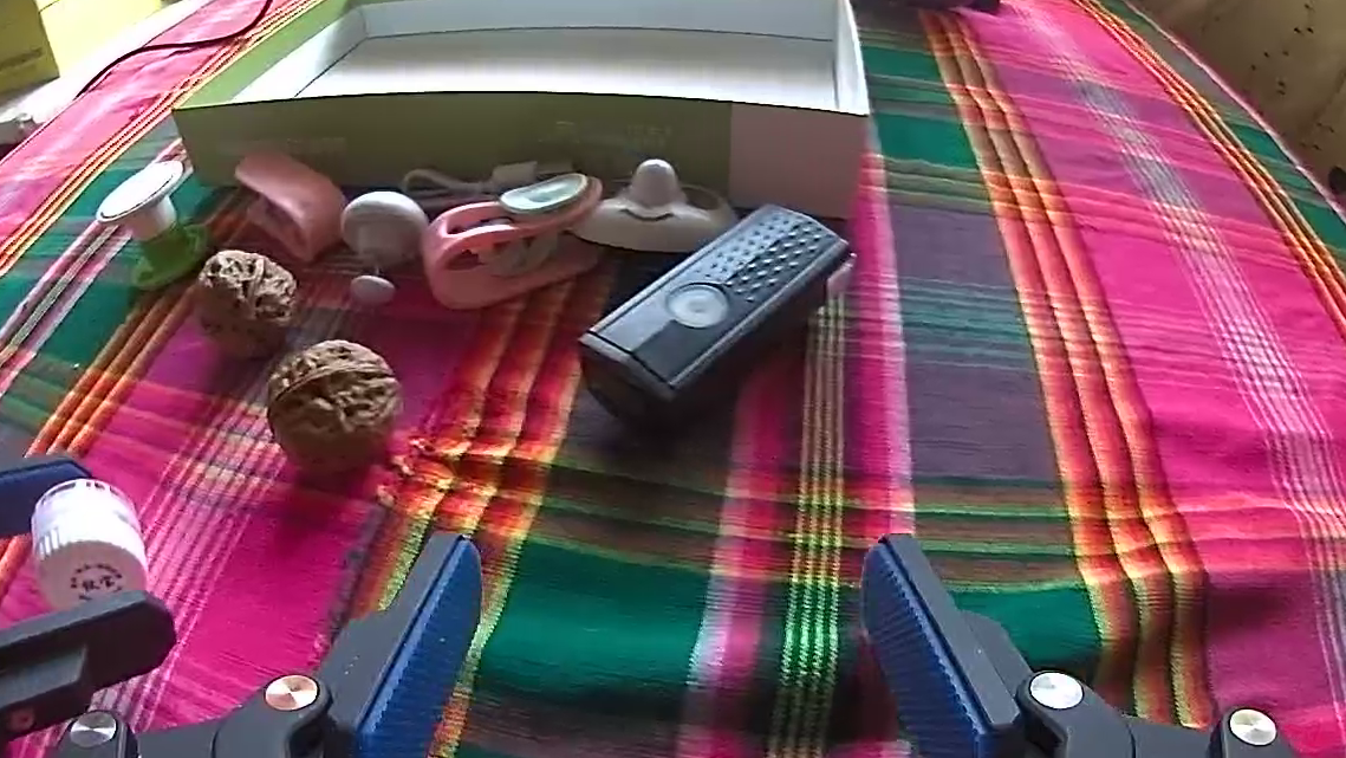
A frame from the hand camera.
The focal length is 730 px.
Sliding the pink clip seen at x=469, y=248 straight sideways in the image until it meets the black remote, which direction would it travel: left or right?
Right
Suppose the black remote and the pink clip swapped spots. In the image, which side of the black remote would the pink clip then be on: right or left?
Right
If you pan a magnifier upward starting at the photo's bottom edge, which of the walnut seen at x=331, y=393 or the pink clip does it pass over first?
The walnut
